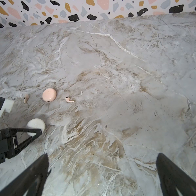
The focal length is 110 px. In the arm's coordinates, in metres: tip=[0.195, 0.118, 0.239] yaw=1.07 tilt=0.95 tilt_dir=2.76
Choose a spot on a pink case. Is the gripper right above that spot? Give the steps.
Pink case: at (49, 94)
Spot straight below the gripper: (115, 157)
Gap right in the image ≈ -0.223 m
Gap up in the image ≈ 0.186 m
Image right, in the arm's axes = (cos(yaw), sin(yaw)) = (cos(1.07), sin(1.07)) = (0.480, 0.877)
Image up, in the arm's axes = (-sin(yaw), cos(yaw)) = (-0.877, 0.480)
Move = gap right × image right + gap up × image up = -0.223 × (0.480, 0.877) + 0.186 × (-0.877, 0.480) = (-0.270, -0.106) m
New position = tip + move = (0.195, 0.118) + (-0.270, -0.106) = (-0.075, 0.012) m
Length of the move = √((-0.270)² + (-0.106)²) = 0.290 m
Lined up (within 0.02 m)? 0.290 ≥ 0.02, so no
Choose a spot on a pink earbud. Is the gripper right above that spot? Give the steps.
Pink earbud: at (68, 100)
Spot straight below the gripper: (115, 157)
Gap right in the image ≈ -0.156 m
Gap up in the image ≈ 0.169 m
Image right, in the arm's axes = (cos(yaw), sin(yaw)) = (cos(1.07), sin(1.07)) = (0.480, 0.877)
Image up, in the arm's axes = (-sin(yaw), cos(yaw)) = (-0.877, 0.480)
Move = gap right × image right + gap up × image up = -0.156 × (0.480, 0.877) + 0.169 × (-0.877, 0.480) = (-0.223, -0.056) m
New position = tip + move = (0.195, 0.118) + (-0.223, -0.056) = (-0.028, 0.062) m
Length of the move = √((-0.223)² + (-0.056)²) = 0.230 m
Lined up (within 0.02 m)? 0.230 ≥ 0.02, so no
